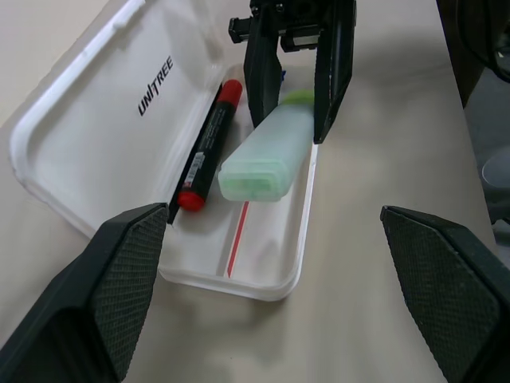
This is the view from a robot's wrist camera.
Tell me how far into the scene the red-capped black marker sits, measured from the camera. A rough figure will do. Write numbers in words. -> One hundred ninety-seven millimetres.
How wide must the gripper open to fit around the red-capped black marker? A rough figure will do. Write numbers in words. -> Sixteen millimetres.
